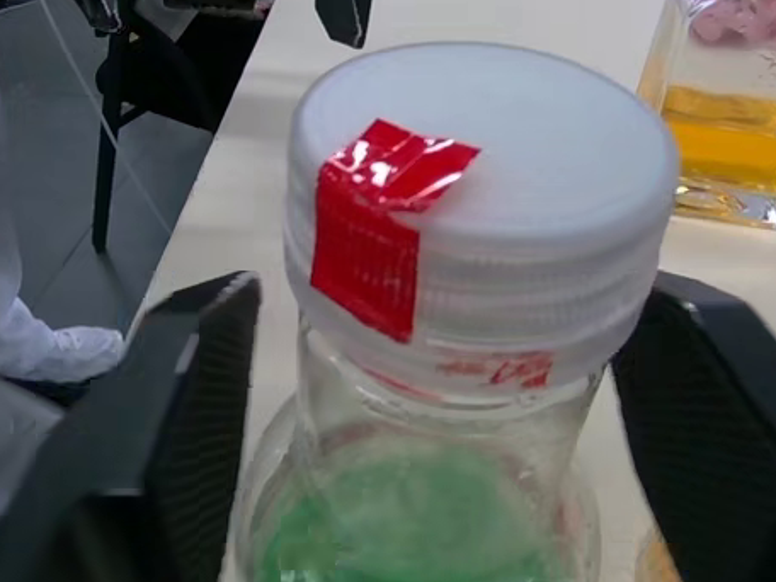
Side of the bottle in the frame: right.
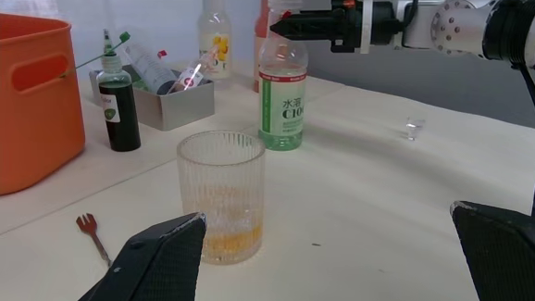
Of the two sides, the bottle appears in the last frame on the left.
